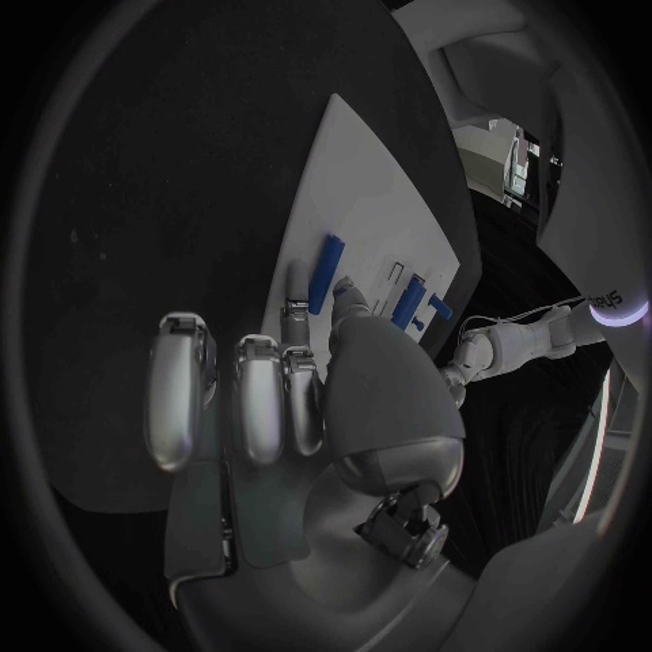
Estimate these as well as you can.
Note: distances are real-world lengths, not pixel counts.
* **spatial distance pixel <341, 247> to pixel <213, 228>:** 89 millimetres
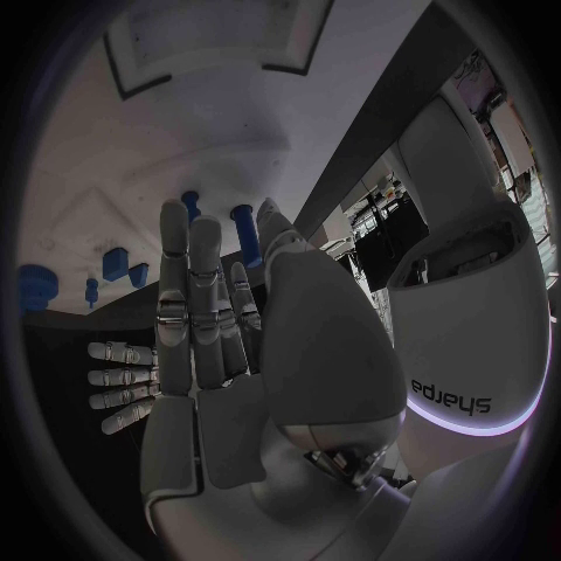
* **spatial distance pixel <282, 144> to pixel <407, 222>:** 1052 millimetres
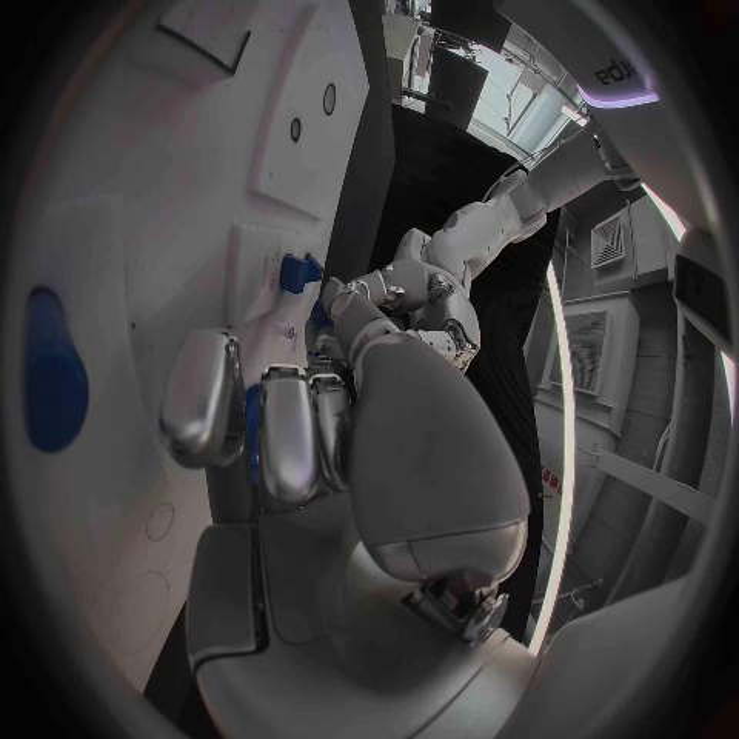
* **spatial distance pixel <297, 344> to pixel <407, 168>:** 1254 millimetres
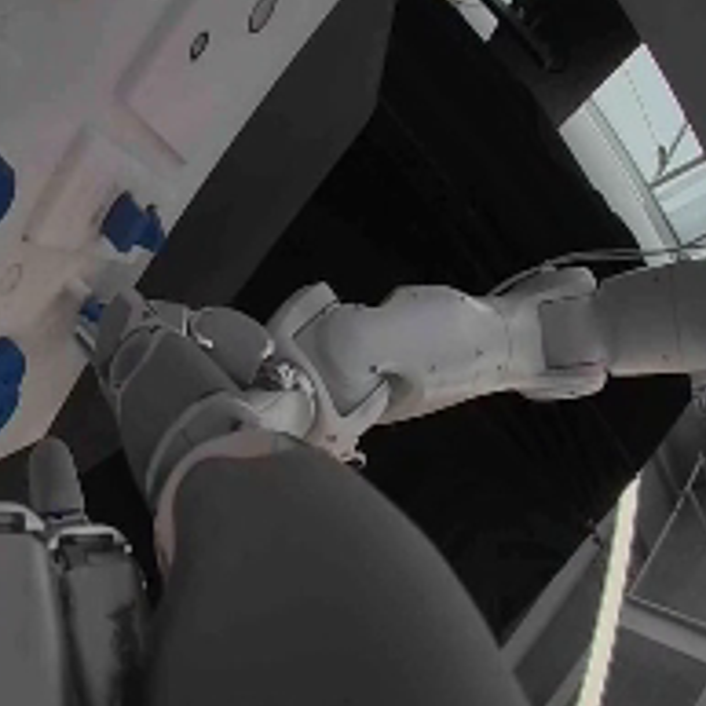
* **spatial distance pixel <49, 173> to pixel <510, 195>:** 1439 millimetres
